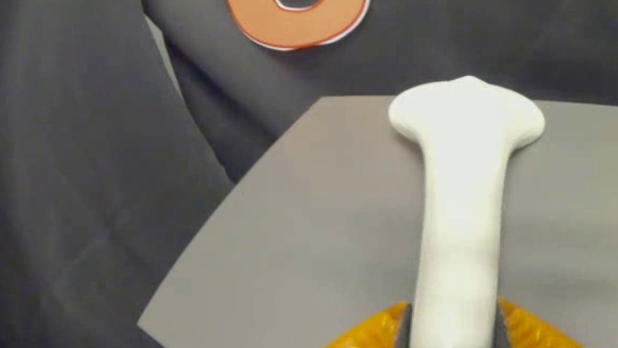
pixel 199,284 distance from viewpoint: 0.19 m
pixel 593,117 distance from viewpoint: 0.17 m
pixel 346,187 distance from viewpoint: 0.21 m
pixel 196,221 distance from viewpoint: 0.75 m
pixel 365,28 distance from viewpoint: 0.41 m
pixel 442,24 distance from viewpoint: 0.36 m
